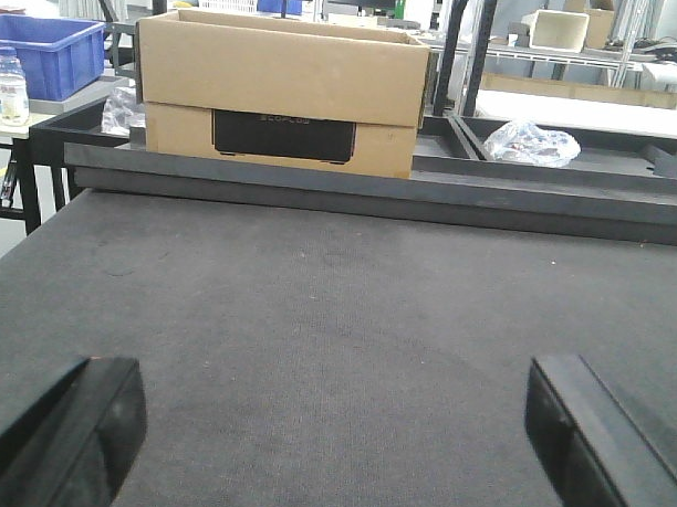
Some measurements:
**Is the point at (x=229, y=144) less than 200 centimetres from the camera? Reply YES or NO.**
YES.

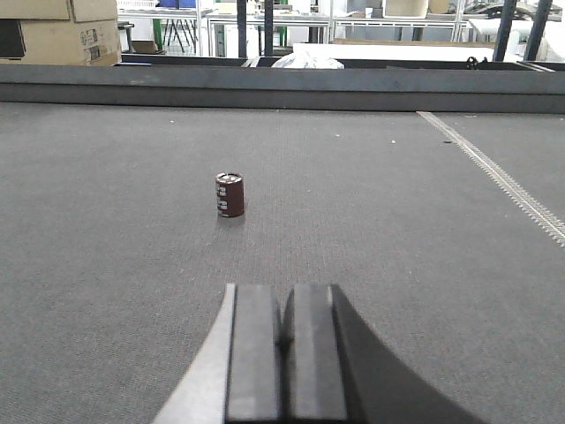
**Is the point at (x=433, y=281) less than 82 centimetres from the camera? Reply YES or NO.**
YES.

